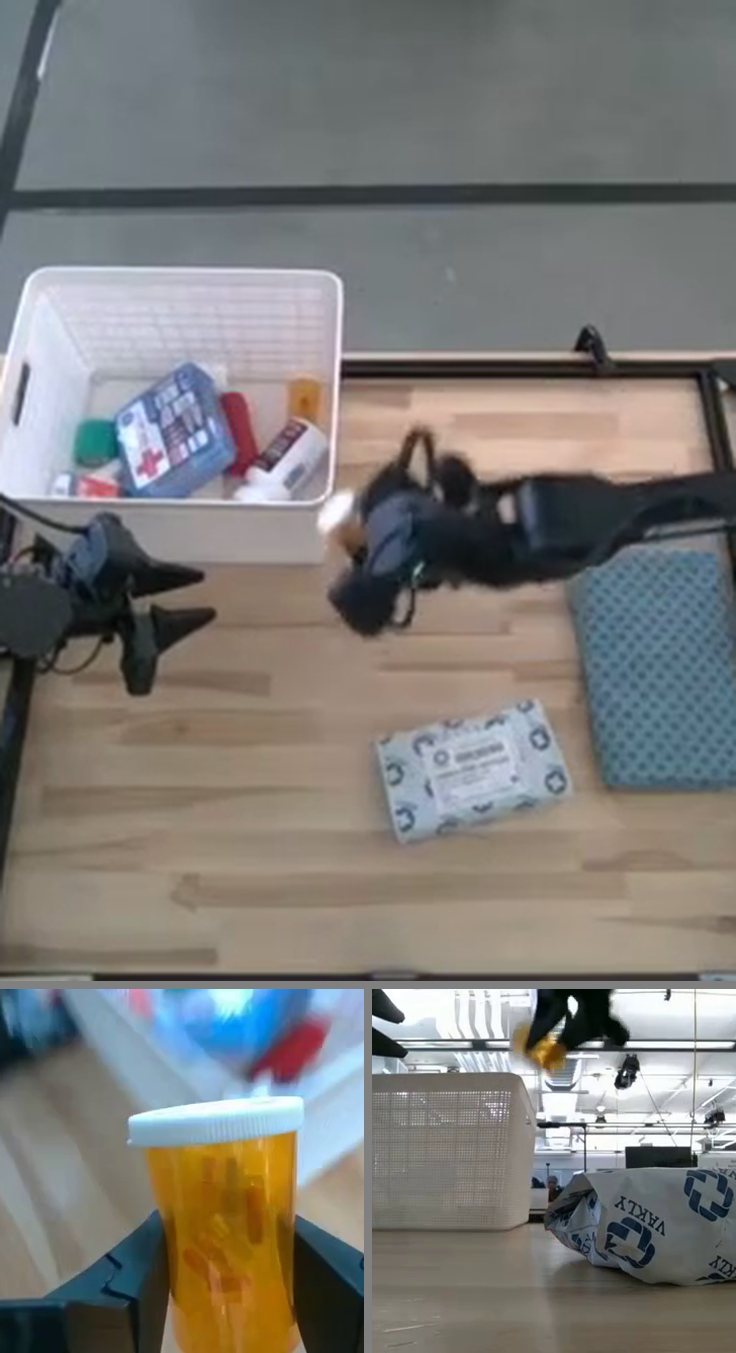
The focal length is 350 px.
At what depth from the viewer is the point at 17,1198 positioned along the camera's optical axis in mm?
369

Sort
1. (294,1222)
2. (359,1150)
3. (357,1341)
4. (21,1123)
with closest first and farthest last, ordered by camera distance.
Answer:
(357,1341) < (294,1222) < (359,1150) < (21,1123)

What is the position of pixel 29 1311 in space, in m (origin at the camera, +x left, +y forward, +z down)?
(0.015, 0.035, 0.014)

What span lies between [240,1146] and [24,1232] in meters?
0.33

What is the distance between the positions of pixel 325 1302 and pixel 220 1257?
0.03 m

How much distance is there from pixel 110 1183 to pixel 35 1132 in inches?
4.56

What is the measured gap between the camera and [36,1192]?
1.211 feet

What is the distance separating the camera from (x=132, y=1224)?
1.124 feet

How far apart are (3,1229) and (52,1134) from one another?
11.3cm

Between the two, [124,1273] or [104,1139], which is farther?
[104,1139]

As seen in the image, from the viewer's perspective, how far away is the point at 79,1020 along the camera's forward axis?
441mm

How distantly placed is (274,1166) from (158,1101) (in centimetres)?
25.7

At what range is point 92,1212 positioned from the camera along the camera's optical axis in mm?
352

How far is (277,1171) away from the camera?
81 millimetres

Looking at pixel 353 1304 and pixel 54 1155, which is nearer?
pixel 353 1304

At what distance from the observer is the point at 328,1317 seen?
7.2 centimetres

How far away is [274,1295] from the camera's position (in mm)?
86

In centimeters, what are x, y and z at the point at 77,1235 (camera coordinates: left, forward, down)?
(10.1, 34.4, 6.3)

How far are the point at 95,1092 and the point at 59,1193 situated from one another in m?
0.13

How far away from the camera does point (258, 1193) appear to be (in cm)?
8.0

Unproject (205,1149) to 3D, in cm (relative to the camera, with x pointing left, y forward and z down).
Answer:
(-0.5, 7.8, -0.5)

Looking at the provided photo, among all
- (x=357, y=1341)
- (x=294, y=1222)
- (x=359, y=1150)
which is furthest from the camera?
(x=359, y=1150)
